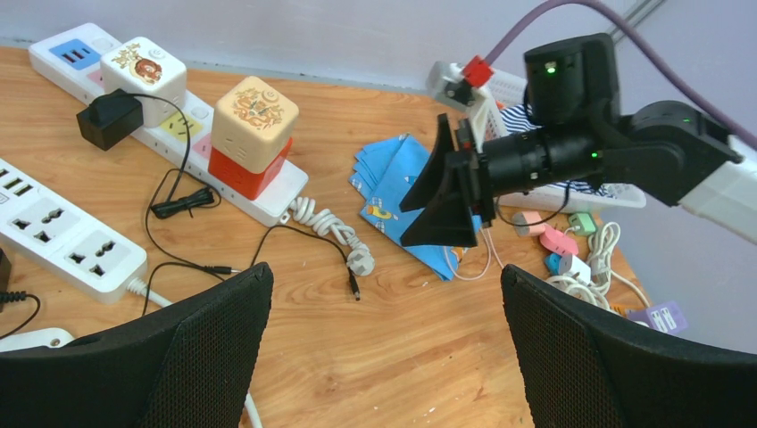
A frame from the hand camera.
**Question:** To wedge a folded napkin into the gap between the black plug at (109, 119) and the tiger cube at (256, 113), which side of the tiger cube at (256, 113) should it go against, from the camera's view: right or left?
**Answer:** Left.

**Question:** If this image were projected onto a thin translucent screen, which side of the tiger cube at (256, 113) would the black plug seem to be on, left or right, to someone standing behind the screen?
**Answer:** Right.

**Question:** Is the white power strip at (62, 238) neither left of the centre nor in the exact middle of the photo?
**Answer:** No.

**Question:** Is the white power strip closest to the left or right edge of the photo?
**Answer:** Left.

